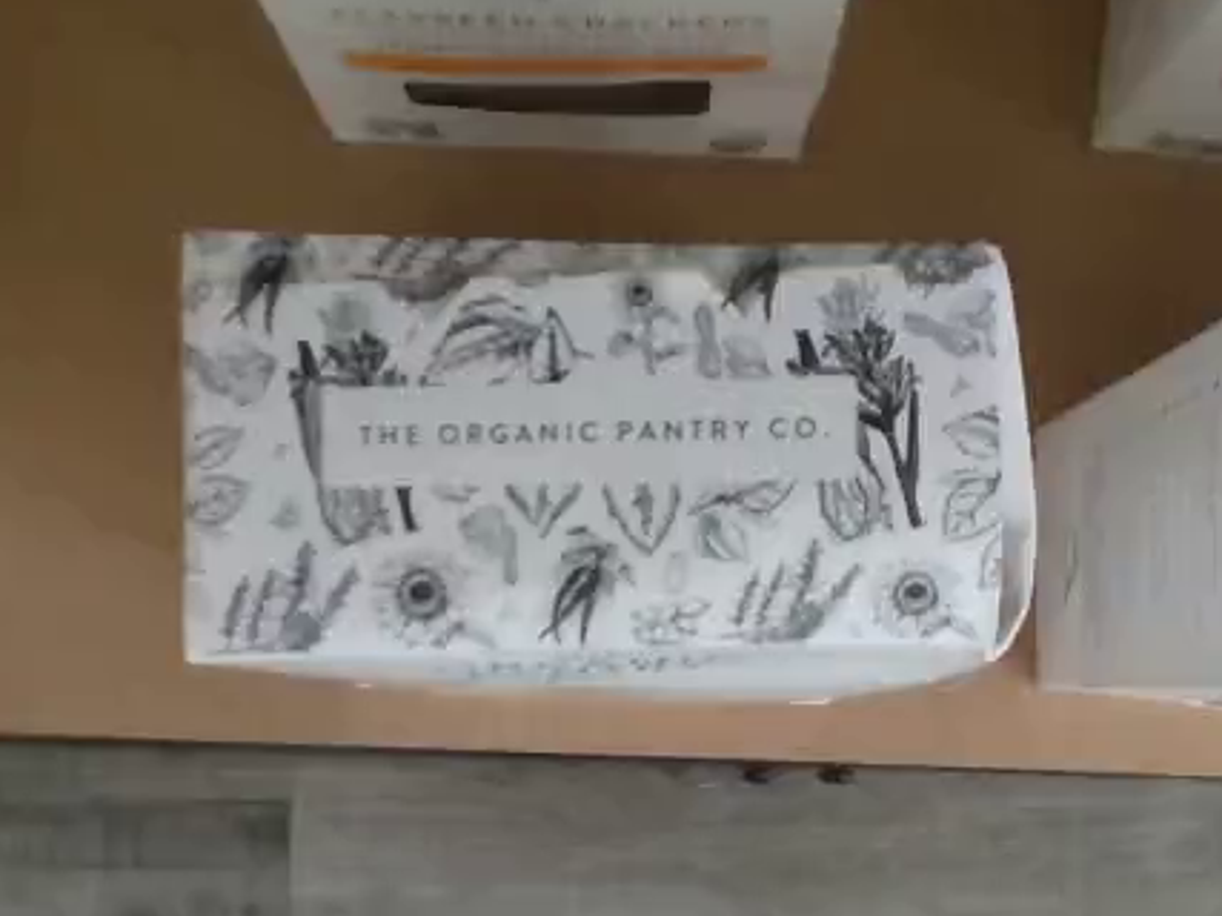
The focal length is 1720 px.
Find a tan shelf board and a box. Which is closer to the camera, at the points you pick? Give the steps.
Tan shelf board: pixel (4, 347), depth ≈ 44.1 cm
Box: pixel (593, 459), depth ≈ 24.6 cm
Compare the depths: 24.6 < 44.1
Answer: box
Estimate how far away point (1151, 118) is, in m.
0.412
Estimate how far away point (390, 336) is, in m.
0.249
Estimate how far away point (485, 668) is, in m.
0.280
